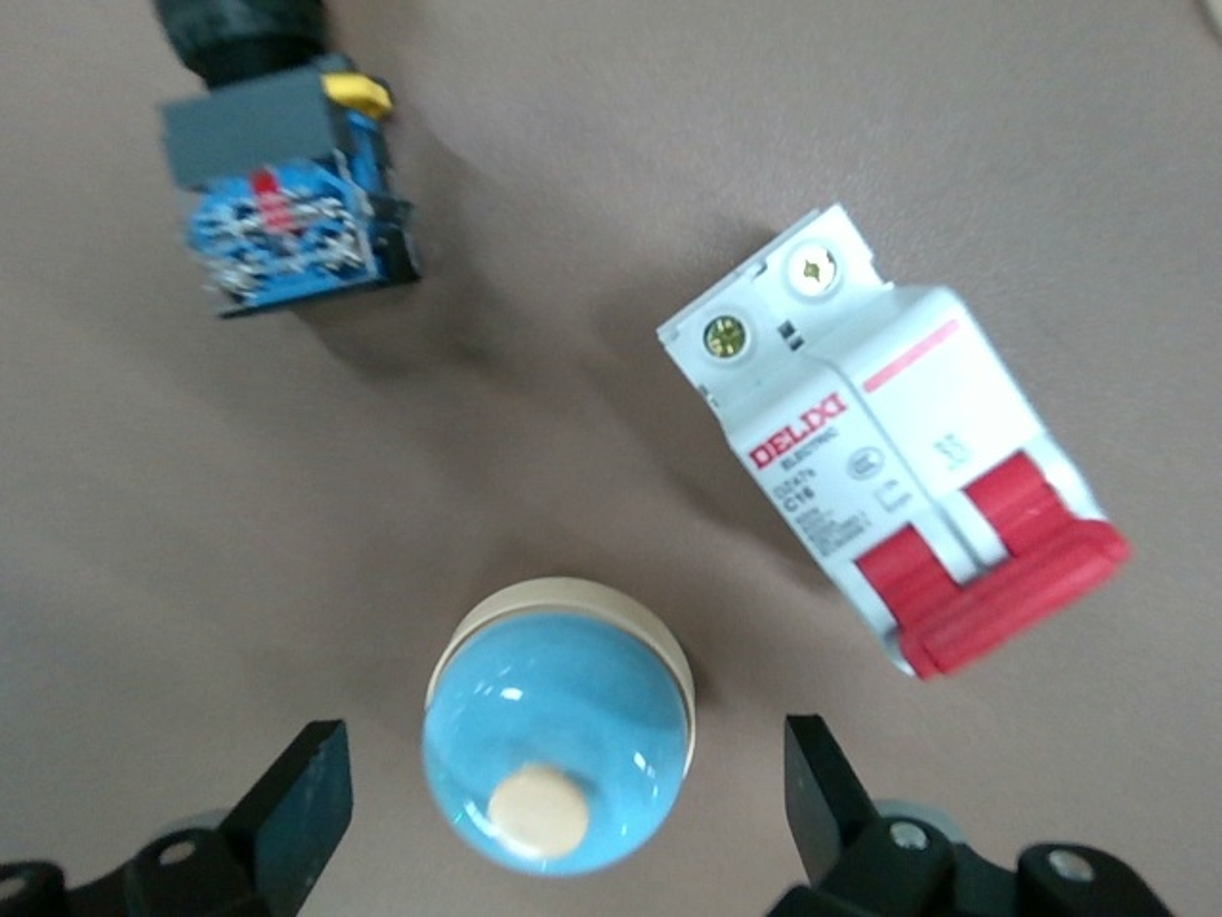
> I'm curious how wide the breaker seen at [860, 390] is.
3.4 cm.
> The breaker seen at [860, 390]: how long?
6.7 cm.
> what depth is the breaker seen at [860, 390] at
9.8 cm.
